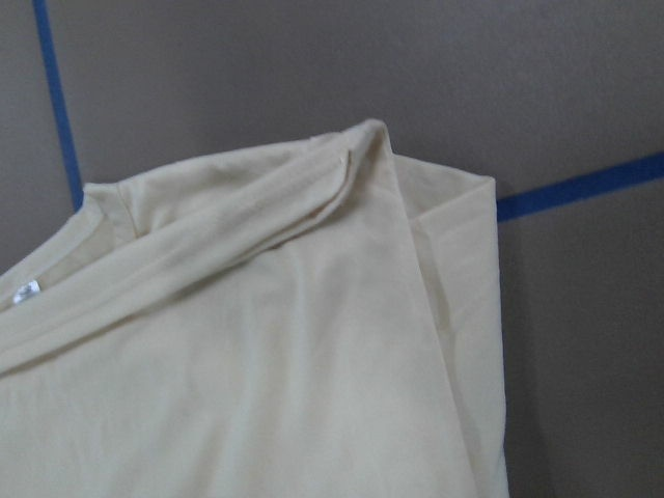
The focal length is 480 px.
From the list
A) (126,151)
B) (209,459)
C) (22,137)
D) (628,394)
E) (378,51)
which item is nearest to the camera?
(628,394)

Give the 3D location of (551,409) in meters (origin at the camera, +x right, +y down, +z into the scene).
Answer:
(0.090, 0.067, 0.199)

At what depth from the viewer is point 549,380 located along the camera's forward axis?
0.654ft

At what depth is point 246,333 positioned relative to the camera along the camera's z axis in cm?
24.3

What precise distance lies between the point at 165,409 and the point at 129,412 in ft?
0.083

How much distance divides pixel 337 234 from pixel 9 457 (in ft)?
0.831

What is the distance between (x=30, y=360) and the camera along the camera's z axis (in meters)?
0.292

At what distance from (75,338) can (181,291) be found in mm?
79

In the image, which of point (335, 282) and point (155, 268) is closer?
point (335, 282)

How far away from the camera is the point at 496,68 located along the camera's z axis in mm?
208

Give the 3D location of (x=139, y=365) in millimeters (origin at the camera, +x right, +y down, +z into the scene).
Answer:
(-107, 65, 264)

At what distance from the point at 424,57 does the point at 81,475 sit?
292 millimetres

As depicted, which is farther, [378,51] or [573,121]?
[378,51]

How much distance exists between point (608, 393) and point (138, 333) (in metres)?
0.230

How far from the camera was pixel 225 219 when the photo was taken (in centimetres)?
24.7

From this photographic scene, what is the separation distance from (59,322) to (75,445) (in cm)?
7.2

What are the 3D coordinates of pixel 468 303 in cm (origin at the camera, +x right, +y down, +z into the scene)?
(5.8, 2.4, 20.6)

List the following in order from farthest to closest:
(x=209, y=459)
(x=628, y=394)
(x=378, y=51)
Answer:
(x=209, y=459), (x=378, y=51), (x=628, y=394)

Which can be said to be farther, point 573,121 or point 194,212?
point 194,212

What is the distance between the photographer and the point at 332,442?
222 millimetres

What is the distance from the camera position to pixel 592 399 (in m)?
0.194

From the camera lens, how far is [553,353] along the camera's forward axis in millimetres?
199

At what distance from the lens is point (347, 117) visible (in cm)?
23.1
